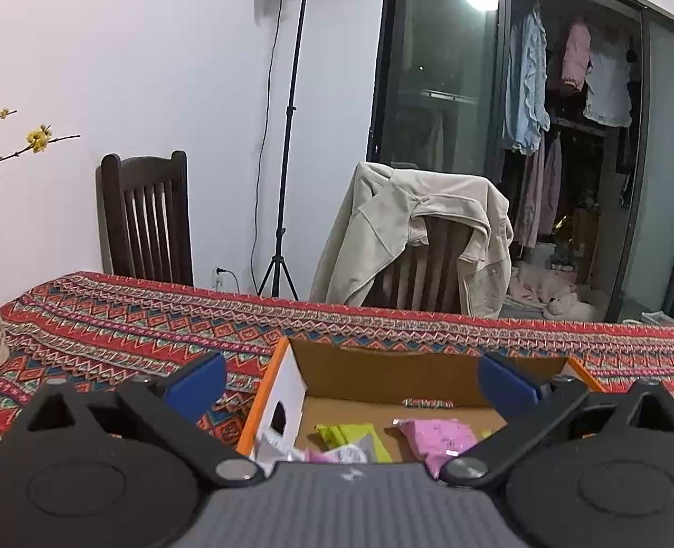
Depth comparison between the spot at pixel (94, 360) and the spot at pixel (645, 281): which is farther? Answer in JSON.

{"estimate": "spot at pixel (645, 281)"}

Given the spot at pixel (142, 234) and the spot at pixel (401, 139), return the one closer to the camera. Answer in JSON.

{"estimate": "spot at pixel (142, 234)"}

Guess how far the spot at pixel (429, 137) is from the lens. In cm, please. Answer in JSON.

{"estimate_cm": 197}

How far back from the lens is the spot at pixel (297, 146), in cm? Answer in JSON.

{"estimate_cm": 176}

Report the depth value at the spot at pixel (396, 21). In cm, please. Answer in JSON.

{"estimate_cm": 171}

If you stretched a string from the spot at pixel (645, 281) straight to the spot at pixel (429, 137), how long would it be, in cm? Answer in JSON.

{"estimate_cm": 178}

what is distance between the spot at pixel (94, 360) and the spot at pixel (396, 21)
In cm, please. Answer in JSON.

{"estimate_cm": 199}

